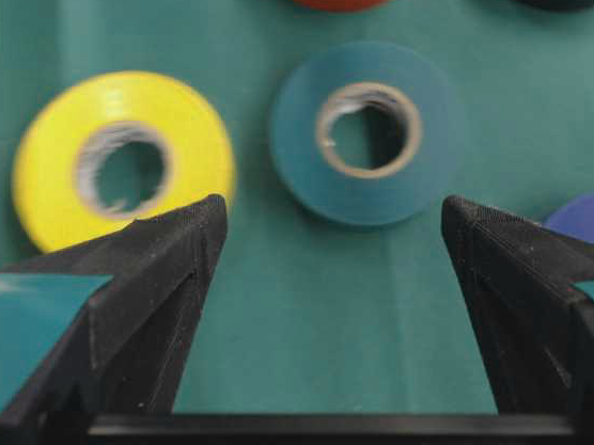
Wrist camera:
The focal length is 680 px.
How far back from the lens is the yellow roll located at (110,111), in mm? About 245 mm
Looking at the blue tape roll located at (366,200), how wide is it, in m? About 0.070 m
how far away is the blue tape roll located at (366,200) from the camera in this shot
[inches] About 9.5 in
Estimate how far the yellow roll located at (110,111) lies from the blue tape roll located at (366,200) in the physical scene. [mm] About 97 mm
